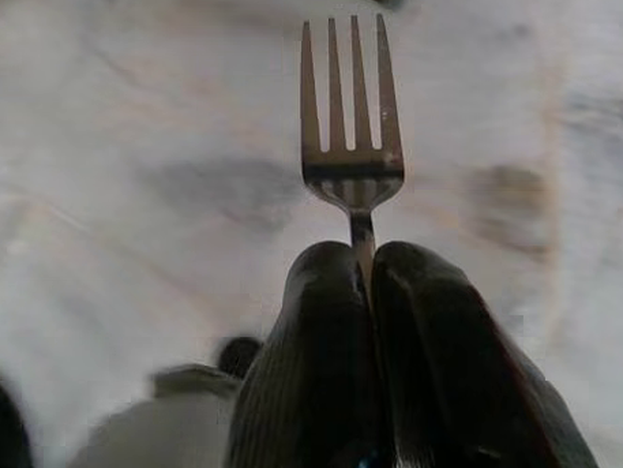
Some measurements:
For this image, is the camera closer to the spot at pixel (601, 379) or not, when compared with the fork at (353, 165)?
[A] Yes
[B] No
[B] No
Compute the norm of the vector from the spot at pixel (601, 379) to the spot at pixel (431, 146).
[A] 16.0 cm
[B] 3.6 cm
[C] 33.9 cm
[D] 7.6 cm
[C] 33.9 cm
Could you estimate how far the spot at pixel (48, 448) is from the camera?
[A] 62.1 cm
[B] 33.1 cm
[A] 62.1 cm
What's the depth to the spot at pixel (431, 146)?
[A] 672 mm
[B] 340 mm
[A] 672 mm
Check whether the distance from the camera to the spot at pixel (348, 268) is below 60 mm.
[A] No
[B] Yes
[A] No
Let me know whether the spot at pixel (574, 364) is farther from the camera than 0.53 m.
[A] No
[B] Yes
[B] Yes
